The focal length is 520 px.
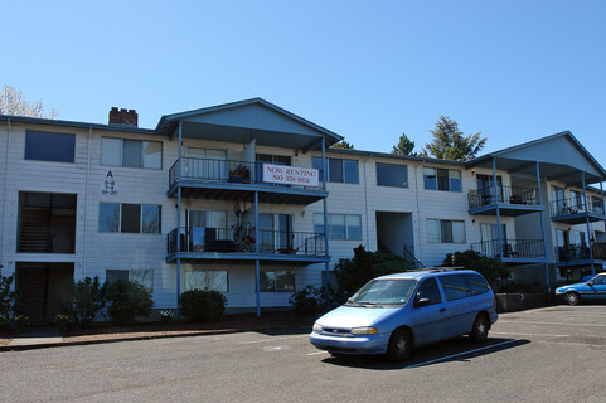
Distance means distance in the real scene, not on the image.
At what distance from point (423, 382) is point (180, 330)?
11.0 m

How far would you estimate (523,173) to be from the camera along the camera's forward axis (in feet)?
103

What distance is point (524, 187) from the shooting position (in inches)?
1309

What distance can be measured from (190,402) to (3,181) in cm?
1728

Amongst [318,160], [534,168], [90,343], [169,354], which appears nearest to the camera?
[169,354]

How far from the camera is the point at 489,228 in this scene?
29369mm

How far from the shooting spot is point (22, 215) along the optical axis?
2182 centimetres

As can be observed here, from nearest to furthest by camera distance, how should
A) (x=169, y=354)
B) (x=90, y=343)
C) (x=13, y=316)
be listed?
(x=169, y=354), (x=90, y=343), (x=13, y=316)

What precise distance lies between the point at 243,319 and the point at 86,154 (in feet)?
30.6

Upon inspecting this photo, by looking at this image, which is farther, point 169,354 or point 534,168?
point 534,168

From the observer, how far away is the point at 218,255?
19.7 meters

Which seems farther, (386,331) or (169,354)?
(169,354)

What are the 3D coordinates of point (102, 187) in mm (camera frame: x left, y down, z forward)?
(8138, -572, 21241)

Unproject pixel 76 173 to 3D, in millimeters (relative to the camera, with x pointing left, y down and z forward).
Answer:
(9103, -1121, 21043)

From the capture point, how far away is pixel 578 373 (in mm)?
7422

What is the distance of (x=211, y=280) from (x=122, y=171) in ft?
19.0

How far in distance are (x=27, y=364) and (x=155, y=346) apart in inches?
125

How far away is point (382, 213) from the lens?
28432mm

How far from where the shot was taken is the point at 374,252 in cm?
2295

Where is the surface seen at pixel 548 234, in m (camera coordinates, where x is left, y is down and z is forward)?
(-15.37, 2.09, 31.73)

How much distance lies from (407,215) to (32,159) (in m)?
17.6

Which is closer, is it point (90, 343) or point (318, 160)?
point (90, 343)

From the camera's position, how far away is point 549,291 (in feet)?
77.5
